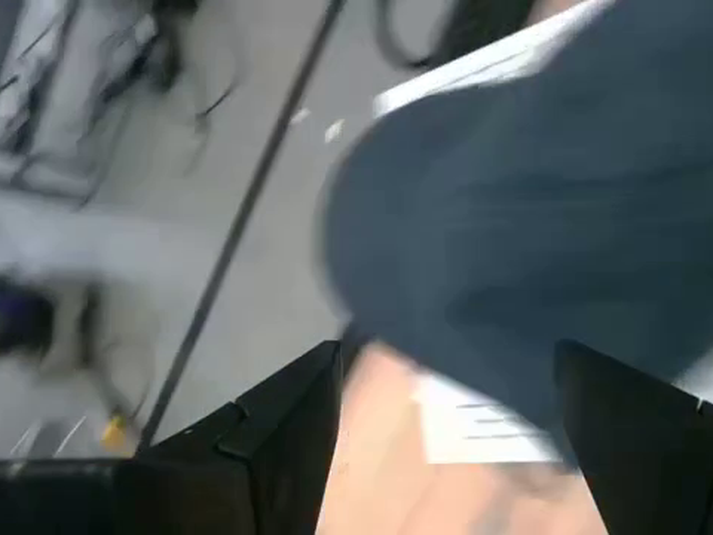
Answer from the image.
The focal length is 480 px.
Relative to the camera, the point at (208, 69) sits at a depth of 2.00 m.
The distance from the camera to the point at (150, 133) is 2.20 m.
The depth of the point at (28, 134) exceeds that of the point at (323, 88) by 0.66 m.
